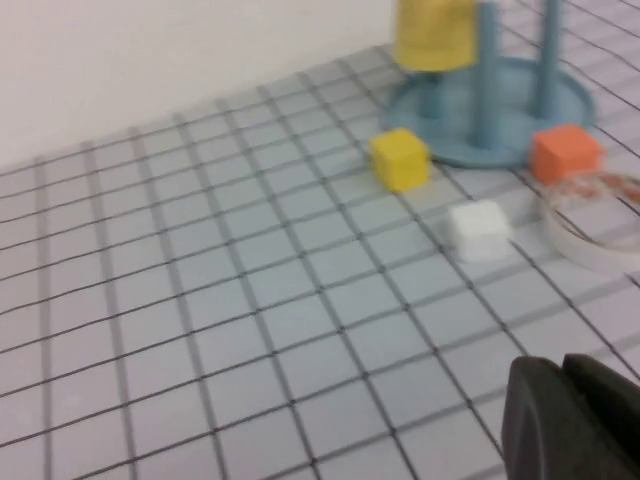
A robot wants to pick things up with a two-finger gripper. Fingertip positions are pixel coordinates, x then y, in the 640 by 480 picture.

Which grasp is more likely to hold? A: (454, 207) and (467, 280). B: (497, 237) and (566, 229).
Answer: A

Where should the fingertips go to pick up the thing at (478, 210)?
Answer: [[438, 247], [514, 232]]

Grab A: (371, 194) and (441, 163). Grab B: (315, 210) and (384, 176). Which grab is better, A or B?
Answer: A

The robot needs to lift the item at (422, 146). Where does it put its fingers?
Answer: [[361, 185], [431, 155]]

